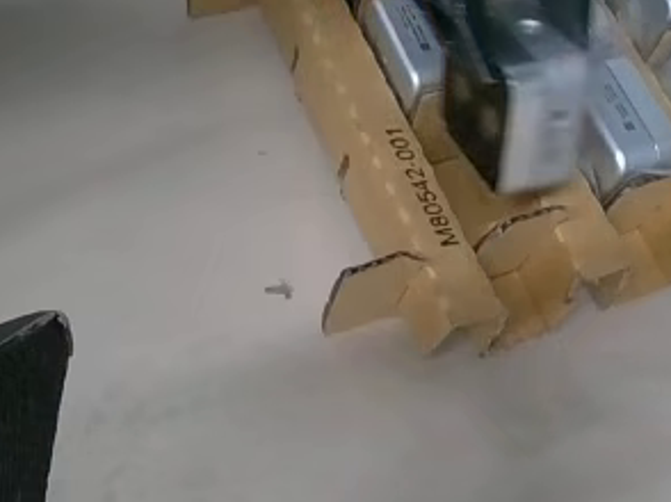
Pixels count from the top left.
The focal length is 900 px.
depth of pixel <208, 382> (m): 0.273
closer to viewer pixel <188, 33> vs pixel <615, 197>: pixel <615, 197>
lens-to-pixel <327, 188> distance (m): 0.312
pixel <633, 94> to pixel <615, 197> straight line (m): 0.040
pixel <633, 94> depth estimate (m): 0.292
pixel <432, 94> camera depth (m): 0.279
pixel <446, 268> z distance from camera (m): 0.257
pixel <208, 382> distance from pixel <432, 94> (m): 0.111
